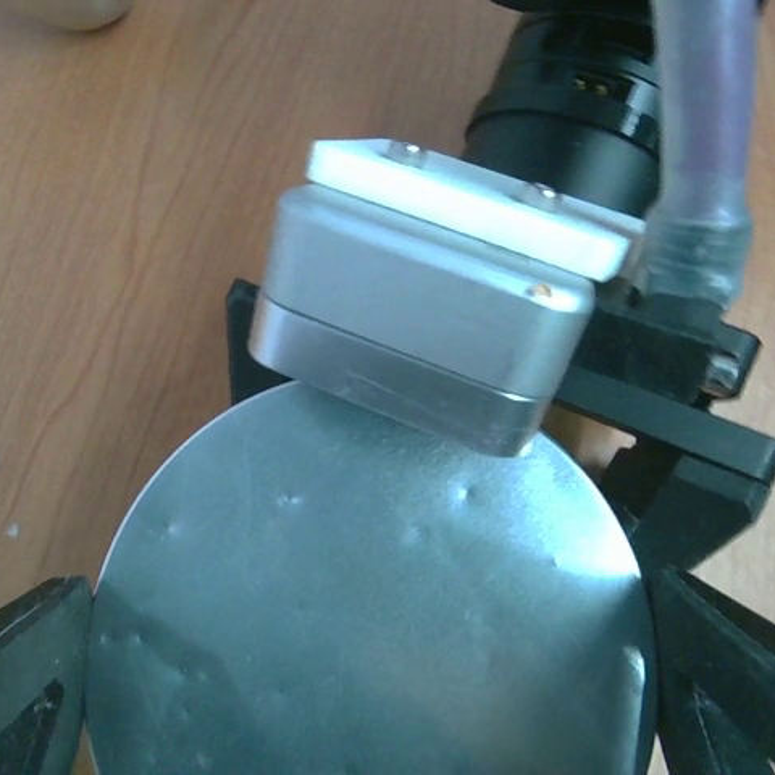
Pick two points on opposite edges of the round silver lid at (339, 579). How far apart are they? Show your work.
Physical size ≈ 7.8 cm
Opposite edges: (100, 579), (640, 579)
Size in pixels = 640 − 100 = 540 px
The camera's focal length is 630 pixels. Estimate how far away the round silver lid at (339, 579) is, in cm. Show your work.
Depth = focal length × physical size ÷ size in pixels = 630 × 7.8 ÷ 540 = 9.1 cm
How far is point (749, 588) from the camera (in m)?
0.186
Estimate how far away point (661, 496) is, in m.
0.126
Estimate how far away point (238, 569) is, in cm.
9.1
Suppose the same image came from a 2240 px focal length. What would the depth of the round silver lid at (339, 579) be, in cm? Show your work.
Depth = focal length × physical size ÷ size in pixels = 2240 × 7.8 ÷ 540 = 32.4 cm
